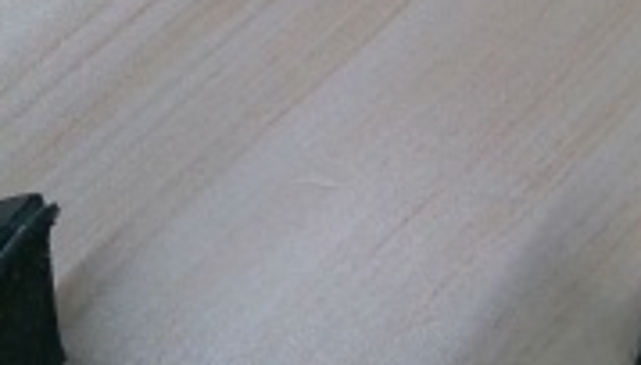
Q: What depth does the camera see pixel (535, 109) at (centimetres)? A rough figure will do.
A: roughly 13 centimetres
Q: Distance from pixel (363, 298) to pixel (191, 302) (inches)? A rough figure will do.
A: roughly 1 inch
